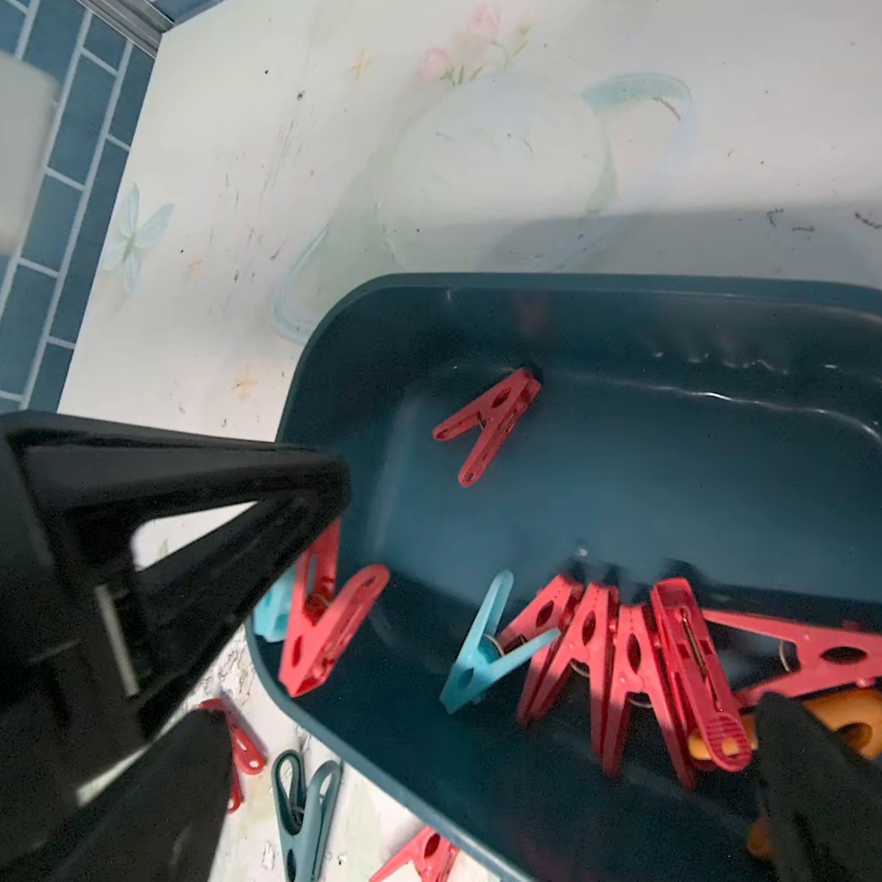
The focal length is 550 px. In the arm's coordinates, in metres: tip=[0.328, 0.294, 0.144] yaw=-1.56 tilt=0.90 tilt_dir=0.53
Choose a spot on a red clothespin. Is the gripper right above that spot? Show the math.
Red clothespin: pixel (326, 616)
Where the gripper would land: (657, 658)
Error right in the image ≈ -0.107 m
Error up in the image ≈ 0.011 m
Image right, in the arm's axes = (cos(yaw), sin(yaw)) = (cos(-1.56), sin(-1.56)) = (0.011, -1.000)
Image up, in the arm's axes = (-sin(yaw), cos(yaw)) = (1.000, 0.011)
Move = error right × image right + error up × image up = -0.107 × (0.011, -1.000) + 0.011 × (1.000, 0.011) = (0.010, 0.107) m
Target = tip + move = (0.328, 0.294) + (0.010, 0.107) = (0.338, 0.401) m
Length of the move = √(0.010² + 0.107²) = 0.107 m
Lined up (within 0.02 m)? 0.107 ≥ 0.02, so no
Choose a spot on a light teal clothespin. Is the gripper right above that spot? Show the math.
Light teal clothespin: pixel (483, 664)
Where the gripper would land: (657, 658)
Error right in the image ≈ -0.068 m
Error up in the image ≈ -0.006 m
Image right, in the arm's axes = (cos(yaw), sin(yaw)) = (cos(-1.56), sin(-1.56)) = (0.011, -1.000)
Image up, in the arm's axes = (-sin(yaw), cos(yaw)) = (1.000, 0.011)
Move = error right × image right + error up × image up = -0.068 × (0.011, -1.000) + (-0.006) × (1.000, 0.011) = (-0.007, 0.068) m
Target = tip + move = (0.328, 0.294) + (-0.007, 0.068) = (0.321, 0.362) m
Length of the move = √((-0.007)² + 0.068²) = 0.068 m
Lined up (within 0.02 m)? 0.068 ≥ 0.02, so no
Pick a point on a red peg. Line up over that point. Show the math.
Red peg: pixel (547, 613)
Where the gripper would land: (657, 658)
Error right in the image ≈ -0.043 m
Error up in the image ≈ 0.012 m
Image right, in the arm's axes = (cos(yaw), sin(yaw)) = (cos(-1.56), sin(-1.56)) = (0.011, -1.000)
Image up, in the arm's axes = (-sin(yaw), cos(yaw)) = (1.000, 0.011)
Move = error right × image right + error up × image up = -0.043 × (0.011, -1.000) + 0.012 × (1.000, 0.011) = (0.012, 0.043) m
Target = tip + move = (0.328, 0.294) + (0.012, 0.043) = (0.340, 0.337) m
Length of the move = √(0.012² + 0.043²) = 0.045 m
Lined up before moving (within 0.02 m)? 0.045 ≥ 0.02, so no
